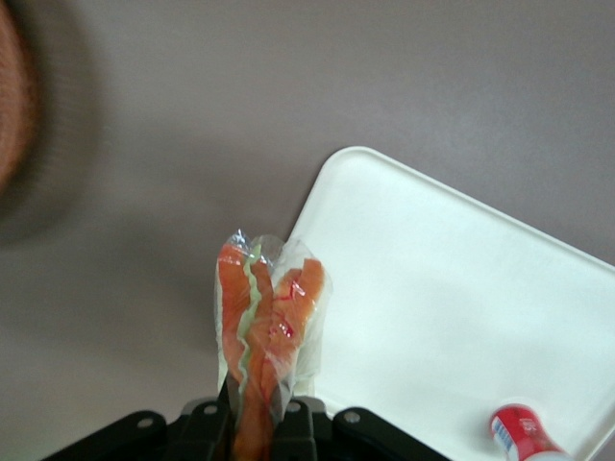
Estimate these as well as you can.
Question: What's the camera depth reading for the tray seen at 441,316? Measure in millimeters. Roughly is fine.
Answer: 363 mm.

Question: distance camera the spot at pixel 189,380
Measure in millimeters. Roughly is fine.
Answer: 401 mm.

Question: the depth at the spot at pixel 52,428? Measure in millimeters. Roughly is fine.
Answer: 428 mm.

